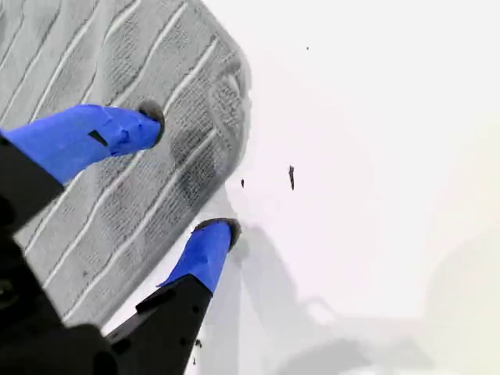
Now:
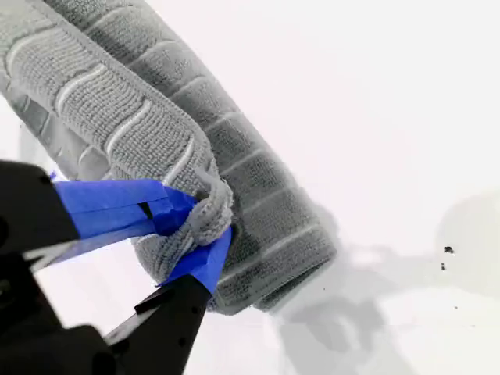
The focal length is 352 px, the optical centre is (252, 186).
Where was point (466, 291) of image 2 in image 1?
out of view
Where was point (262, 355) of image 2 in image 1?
out of view
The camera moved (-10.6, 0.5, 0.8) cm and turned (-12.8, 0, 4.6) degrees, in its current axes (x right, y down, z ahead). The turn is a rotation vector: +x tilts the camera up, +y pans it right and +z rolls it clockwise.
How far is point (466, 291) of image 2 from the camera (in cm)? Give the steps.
In image 1: out of view, so can't triangulate
Depth by eye ≈ 17.1 cm
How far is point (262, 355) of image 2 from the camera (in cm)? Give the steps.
In image 1: out of view, so can't triangulate
Depth by eye ≈ 23.8 cm
